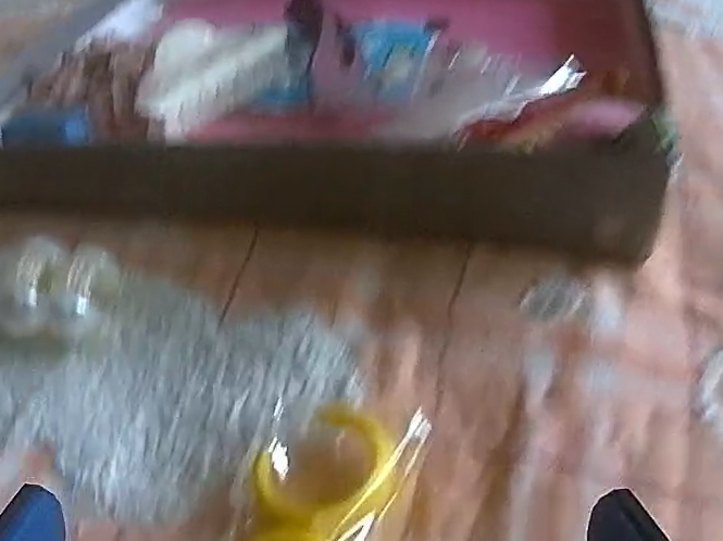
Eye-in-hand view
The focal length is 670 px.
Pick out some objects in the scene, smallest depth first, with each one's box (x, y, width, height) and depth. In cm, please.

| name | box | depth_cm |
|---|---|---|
| yellow hoop earring | [250, 405, 149, 128] | 16.6 |
| clear plastic bag | [374, 42, 211, 99] | 23.6 |
| blue plastic packet | [349, 20, 96, 84] | 29.8 |

